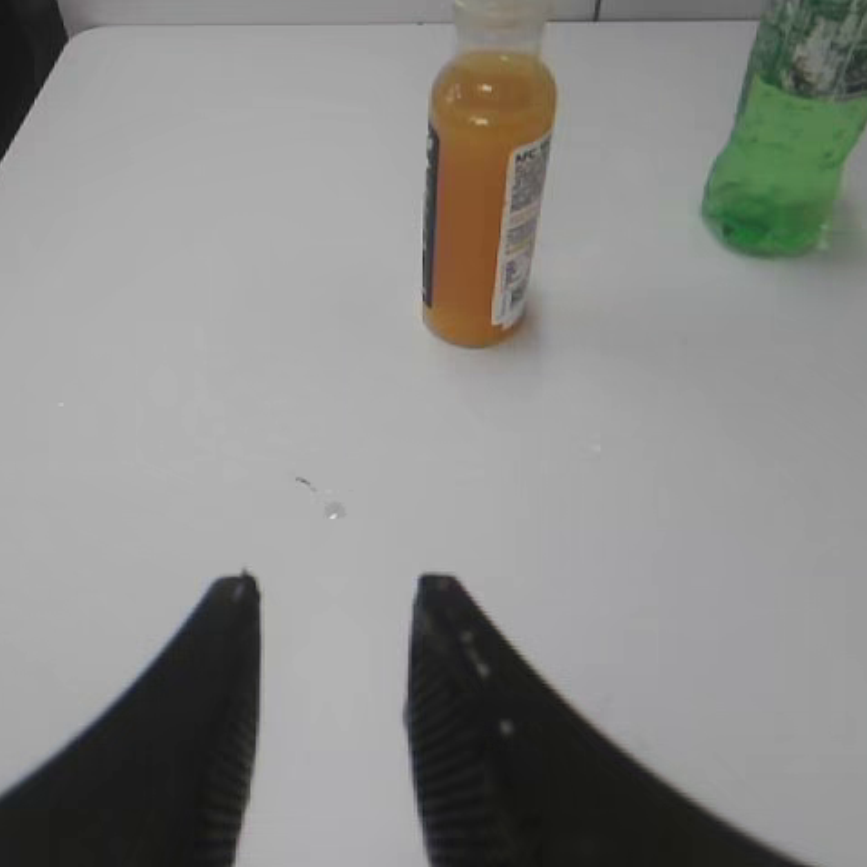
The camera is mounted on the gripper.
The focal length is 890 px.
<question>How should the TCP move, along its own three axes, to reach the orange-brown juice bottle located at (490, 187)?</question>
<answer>right by 6.8 centimeters, then up by 2.8 centimeters, then forward by 27.4 centimeters</answer>
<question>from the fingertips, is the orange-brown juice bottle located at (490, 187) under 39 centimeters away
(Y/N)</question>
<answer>Y</answer>
